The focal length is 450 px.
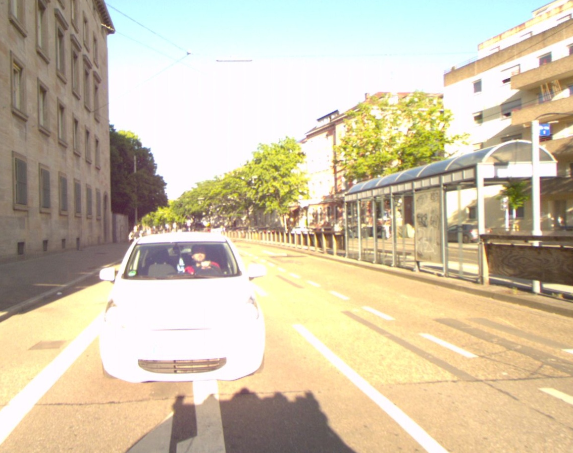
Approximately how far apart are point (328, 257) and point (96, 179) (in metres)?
21.1

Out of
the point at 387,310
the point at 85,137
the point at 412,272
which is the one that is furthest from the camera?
the point at 85,137

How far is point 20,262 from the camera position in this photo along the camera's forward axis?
17235mm

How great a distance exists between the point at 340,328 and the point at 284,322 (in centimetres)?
95

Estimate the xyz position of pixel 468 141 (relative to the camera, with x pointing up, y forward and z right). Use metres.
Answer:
(7.23, 43.46, 14.78)

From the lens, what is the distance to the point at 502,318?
326 inches

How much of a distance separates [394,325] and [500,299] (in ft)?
9.29

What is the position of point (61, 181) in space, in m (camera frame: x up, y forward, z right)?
(2.56, 23.33, -12.80)

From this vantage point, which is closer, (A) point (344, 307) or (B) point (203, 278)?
(B) point (203, 278)

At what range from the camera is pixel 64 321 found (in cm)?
764

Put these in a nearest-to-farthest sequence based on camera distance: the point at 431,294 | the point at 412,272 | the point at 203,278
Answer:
the point at 203,278
the point at 431,294
the point at 412,272

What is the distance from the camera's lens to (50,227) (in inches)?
843

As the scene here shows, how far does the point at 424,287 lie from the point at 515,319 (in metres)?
3.54

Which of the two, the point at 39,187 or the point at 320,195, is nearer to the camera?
the point at 39,187

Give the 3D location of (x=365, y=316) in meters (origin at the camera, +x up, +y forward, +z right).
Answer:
(-1.59, 8.38, 1.25)

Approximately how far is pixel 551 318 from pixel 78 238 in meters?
26.3

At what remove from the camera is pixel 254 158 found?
222ft

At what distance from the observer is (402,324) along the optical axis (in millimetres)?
7687

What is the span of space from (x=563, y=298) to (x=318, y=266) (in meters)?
8.65

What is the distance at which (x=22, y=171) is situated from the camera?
1757 cm

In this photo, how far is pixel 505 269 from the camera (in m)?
9.93

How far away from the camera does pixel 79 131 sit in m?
27.9
